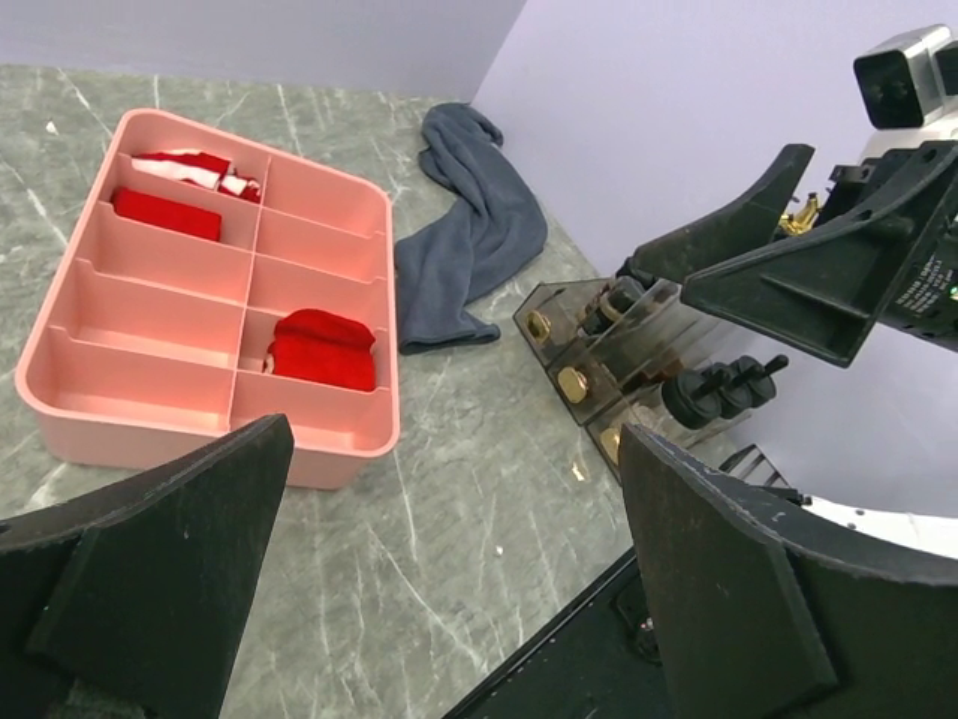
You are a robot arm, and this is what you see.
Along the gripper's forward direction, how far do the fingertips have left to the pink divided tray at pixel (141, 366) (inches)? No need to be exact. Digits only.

7

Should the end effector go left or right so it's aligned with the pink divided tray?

left

